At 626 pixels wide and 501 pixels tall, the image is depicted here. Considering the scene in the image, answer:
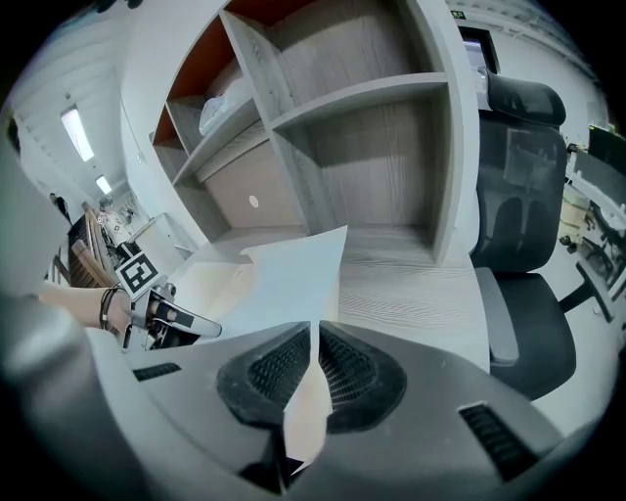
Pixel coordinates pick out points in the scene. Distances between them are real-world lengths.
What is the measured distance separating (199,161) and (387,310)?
2.175 feet

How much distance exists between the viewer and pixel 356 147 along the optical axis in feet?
0.871

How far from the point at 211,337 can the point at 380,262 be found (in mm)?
322

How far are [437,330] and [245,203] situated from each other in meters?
0.660

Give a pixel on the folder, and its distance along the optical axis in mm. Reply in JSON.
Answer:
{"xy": [211, 285], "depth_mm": 369}

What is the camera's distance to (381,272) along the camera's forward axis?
9.96 inches

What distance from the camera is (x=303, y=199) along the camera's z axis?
0.280 m

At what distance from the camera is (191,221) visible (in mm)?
1058

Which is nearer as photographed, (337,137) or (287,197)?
(337,137)

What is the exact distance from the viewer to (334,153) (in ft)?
0.962

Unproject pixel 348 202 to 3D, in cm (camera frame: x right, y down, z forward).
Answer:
(9.4, -12.3, 36.2)

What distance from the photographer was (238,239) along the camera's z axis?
58.1cm

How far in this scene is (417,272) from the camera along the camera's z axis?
22.6cm

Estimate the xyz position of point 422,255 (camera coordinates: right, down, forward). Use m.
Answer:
(0.213, 0.011, 0.247)

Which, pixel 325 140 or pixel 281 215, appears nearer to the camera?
pixel 325 140

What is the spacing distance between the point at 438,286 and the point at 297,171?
0.317 m

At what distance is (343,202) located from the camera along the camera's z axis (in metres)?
0.369

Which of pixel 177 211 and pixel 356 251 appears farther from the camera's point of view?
pixel 177 211

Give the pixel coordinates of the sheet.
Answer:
[292,274]
